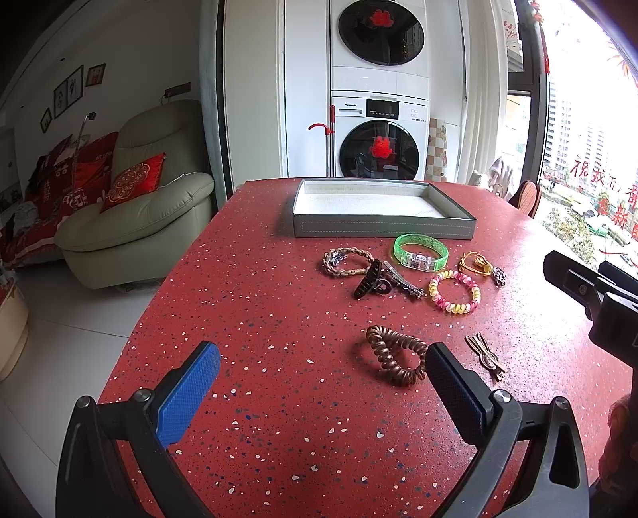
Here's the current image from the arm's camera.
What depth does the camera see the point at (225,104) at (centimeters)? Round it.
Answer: Roughly 90 cm from the viewpoint.
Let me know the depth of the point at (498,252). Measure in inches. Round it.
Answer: Estimated at 13 in.
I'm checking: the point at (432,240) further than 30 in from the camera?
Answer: no
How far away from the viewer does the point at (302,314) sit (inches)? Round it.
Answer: Maybe 9 in.
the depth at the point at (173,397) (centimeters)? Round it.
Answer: Estimated at 7 cm.
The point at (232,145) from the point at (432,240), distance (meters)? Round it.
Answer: Looks like 1.08 m.
